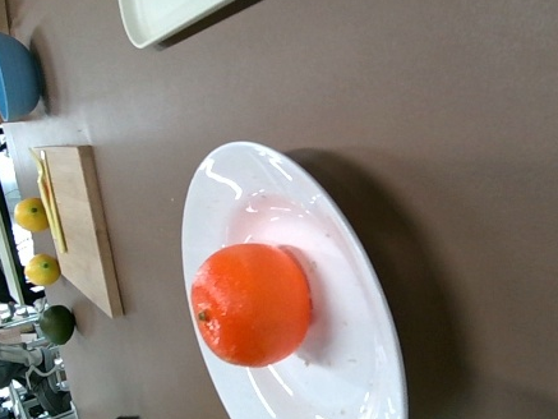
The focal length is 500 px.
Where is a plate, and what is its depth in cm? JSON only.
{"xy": [319, 415], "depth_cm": 31.9}
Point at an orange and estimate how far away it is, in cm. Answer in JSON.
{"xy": [249, 288], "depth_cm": 26.8}
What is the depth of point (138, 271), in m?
0.593
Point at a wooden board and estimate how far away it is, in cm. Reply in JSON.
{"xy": [87, 265], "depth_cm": 73.5}
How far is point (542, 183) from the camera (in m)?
0.179
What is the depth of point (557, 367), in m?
0.190
